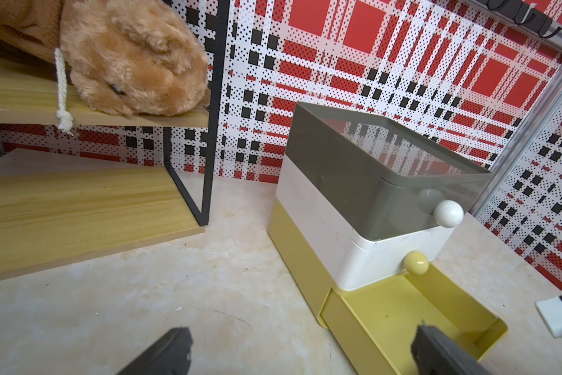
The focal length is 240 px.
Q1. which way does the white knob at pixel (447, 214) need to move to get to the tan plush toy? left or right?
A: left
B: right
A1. A: left

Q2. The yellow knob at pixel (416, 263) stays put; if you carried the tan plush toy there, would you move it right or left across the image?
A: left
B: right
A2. B: right

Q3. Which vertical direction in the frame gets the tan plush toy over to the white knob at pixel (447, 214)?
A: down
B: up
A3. A: down

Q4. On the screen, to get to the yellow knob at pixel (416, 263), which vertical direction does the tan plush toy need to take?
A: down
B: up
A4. A: down

